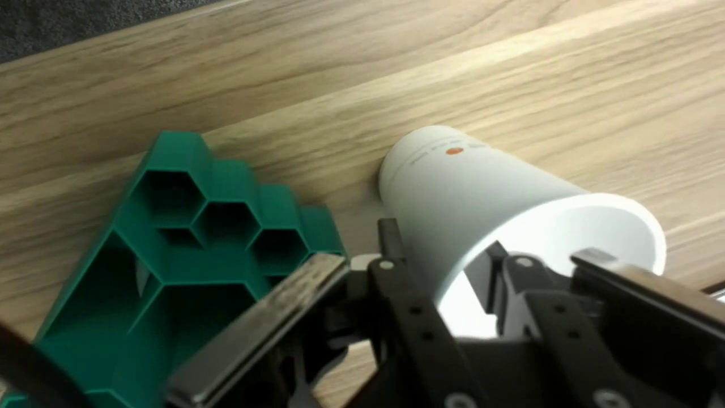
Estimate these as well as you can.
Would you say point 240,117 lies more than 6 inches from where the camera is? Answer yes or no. Yes
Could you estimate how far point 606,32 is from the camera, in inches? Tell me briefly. Its depth is about 8.9 inches.
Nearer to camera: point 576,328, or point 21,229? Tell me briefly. Point 576,328, I think.
